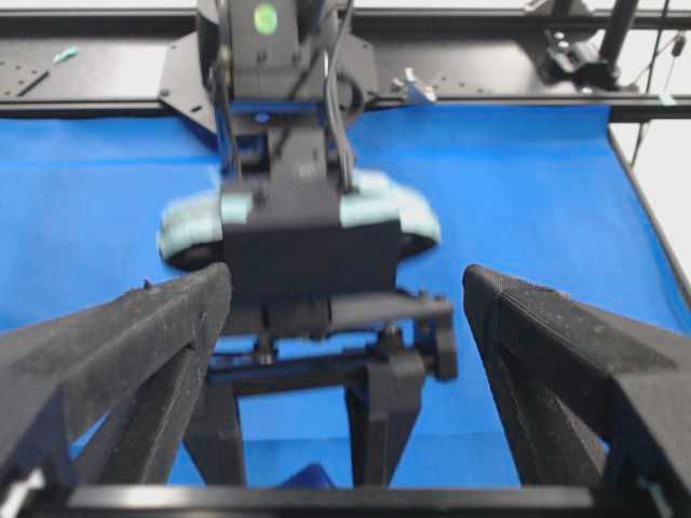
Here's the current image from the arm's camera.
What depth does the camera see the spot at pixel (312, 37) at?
28.3 cm.
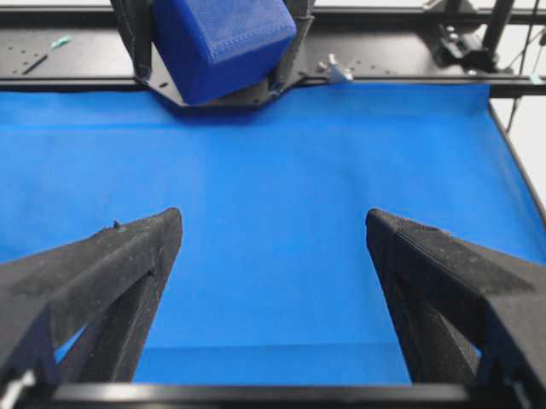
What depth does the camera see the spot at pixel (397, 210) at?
53.2 cm.
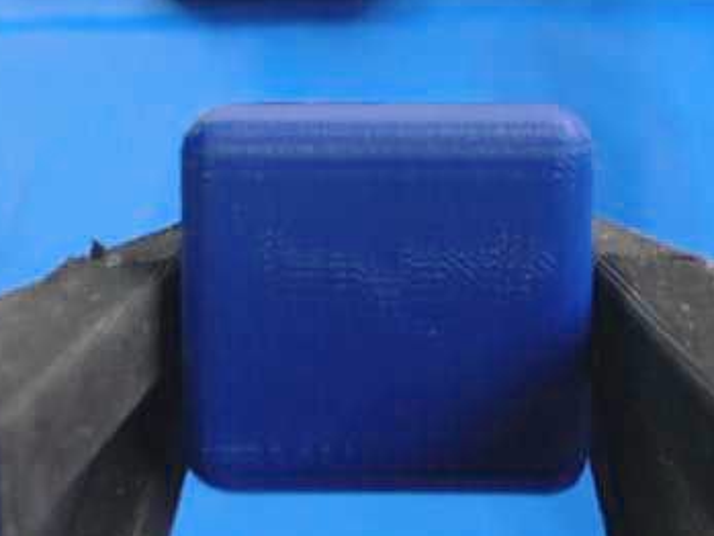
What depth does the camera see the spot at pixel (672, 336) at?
11.4 cm.
